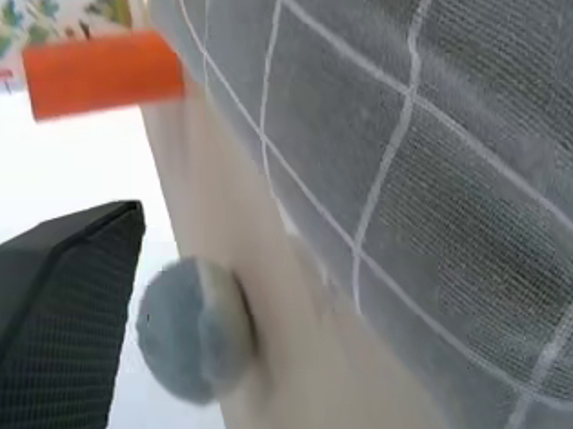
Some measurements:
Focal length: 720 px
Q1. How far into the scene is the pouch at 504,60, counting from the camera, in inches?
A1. 3.6 in

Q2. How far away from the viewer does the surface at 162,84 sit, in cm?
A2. 49.4 cm

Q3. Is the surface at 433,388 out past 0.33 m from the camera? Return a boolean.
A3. false

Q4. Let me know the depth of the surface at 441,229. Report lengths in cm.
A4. 11.6 cm

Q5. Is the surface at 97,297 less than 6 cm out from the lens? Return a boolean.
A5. false

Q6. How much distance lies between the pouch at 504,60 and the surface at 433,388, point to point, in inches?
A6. 2.6 in

